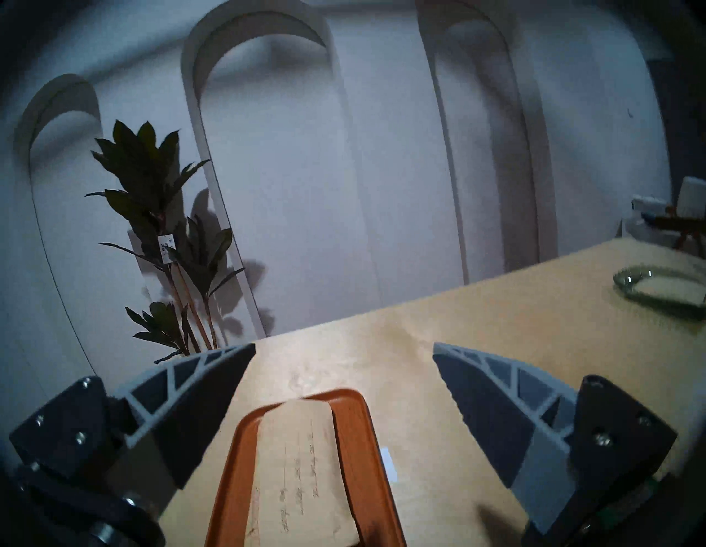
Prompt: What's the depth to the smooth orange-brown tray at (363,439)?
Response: 11.1 in

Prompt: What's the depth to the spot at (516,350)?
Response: 14.2 in

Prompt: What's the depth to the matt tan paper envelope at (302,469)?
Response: 9.2 in

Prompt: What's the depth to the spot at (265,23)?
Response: 50.5 in

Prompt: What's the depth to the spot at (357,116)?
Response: 52.4 in

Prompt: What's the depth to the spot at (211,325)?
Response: 51.1 in

